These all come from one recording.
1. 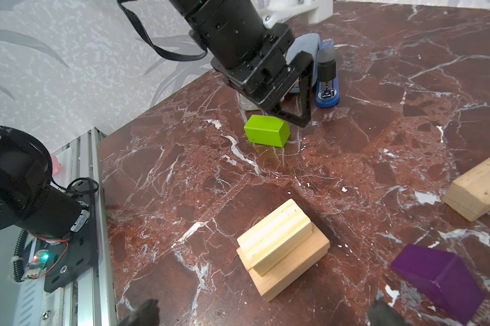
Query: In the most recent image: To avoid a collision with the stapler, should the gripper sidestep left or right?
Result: left
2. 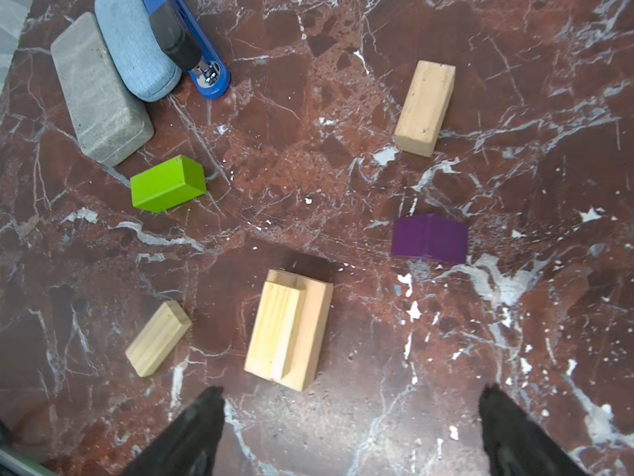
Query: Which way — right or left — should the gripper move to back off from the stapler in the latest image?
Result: right
